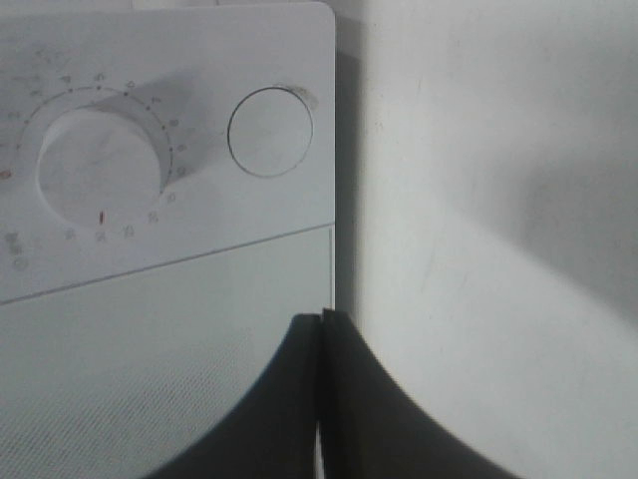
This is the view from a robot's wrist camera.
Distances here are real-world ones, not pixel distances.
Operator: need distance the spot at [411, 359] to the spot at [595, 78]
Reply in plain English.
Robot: I get 14.4cm.
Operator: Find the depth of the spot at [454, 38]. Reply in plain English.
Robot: The camera is 16.0cm from the spot at [454, 38].
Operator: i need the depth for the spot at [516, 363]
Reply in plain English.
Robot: Roughly 16.1cm.
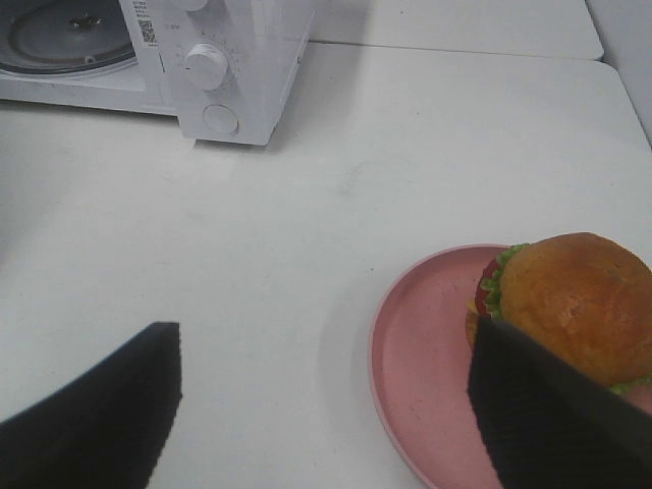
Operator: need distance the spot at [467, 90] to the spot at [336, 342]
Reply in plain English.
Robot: I get 37.8cm.
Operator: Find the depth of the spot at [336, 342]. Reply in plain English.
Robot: The camera is 39.8cm from the spot at [336, 342].
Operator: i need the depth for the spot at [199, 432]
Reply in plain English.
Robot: Roughly 35.5cm.
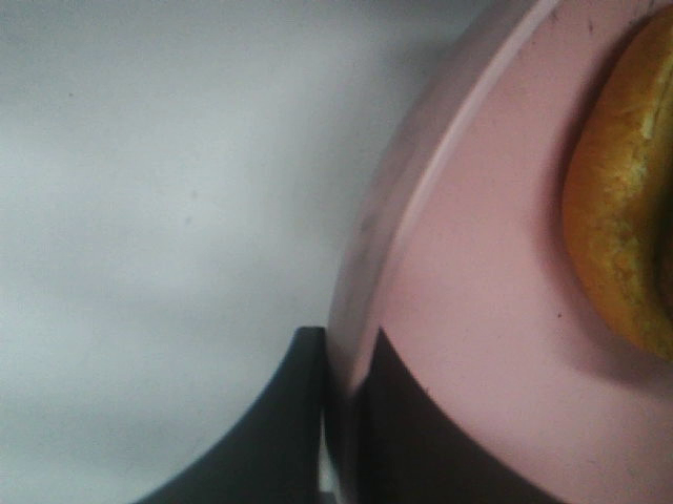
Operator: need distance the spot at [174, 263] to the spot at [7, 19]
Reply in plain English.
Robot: I get 9.5cm.
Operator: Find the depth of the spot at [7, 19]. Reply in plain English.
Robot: The camera is 16.0cm from the spot at [7, 19].
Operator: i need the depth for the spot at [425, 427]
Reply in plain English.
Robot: Roughly 7.7cm.
